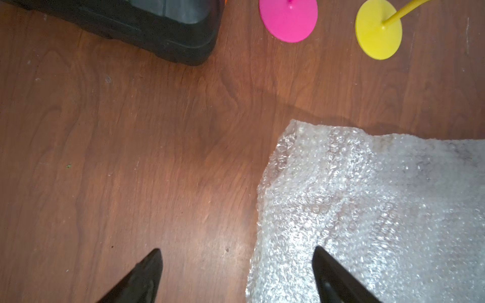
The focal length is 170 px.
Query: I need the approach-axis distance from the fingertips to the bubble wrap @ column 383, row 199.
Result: 11.5 centimeters
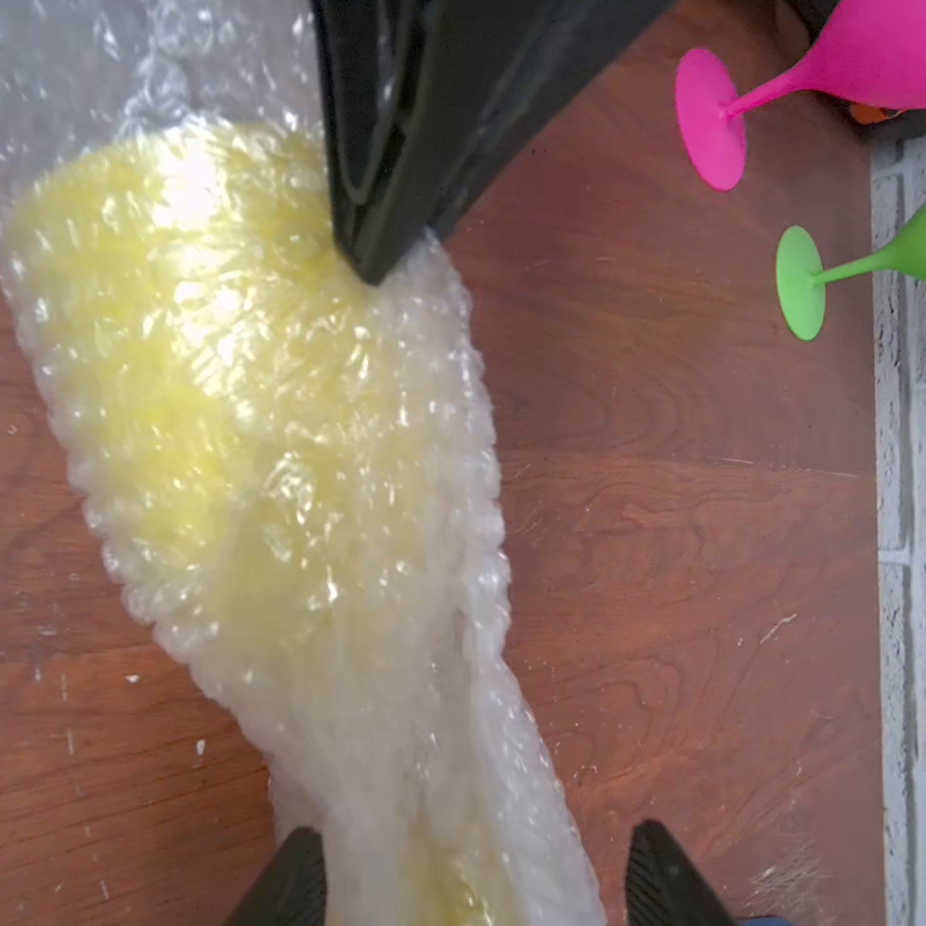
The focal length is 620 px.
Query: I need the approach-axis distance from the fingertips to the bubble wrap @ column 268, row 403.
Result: 4.6 centimeters
